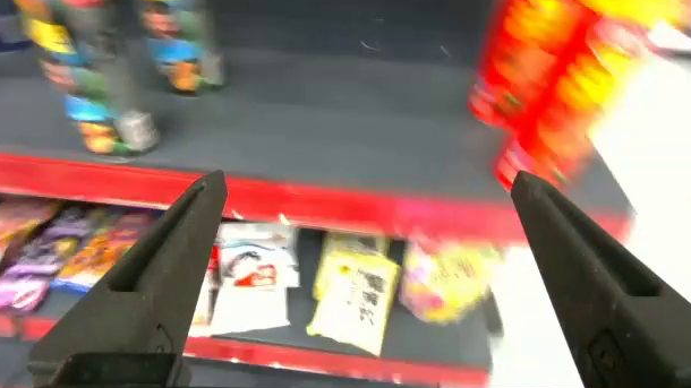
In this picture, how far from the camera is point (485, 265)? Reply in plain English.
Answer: 63.4cm or so.
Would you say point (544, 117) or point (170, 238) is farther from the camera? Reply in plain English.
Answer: Point (544, 117) is deeper.
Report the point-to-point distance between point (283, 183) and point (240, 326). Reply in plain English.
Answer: Around 43.2cm, point to point.
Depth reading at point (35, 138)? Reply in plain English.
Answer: The depth is 40.7cm.
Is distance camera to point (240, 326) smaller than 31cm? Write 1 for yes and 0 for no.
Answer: 0
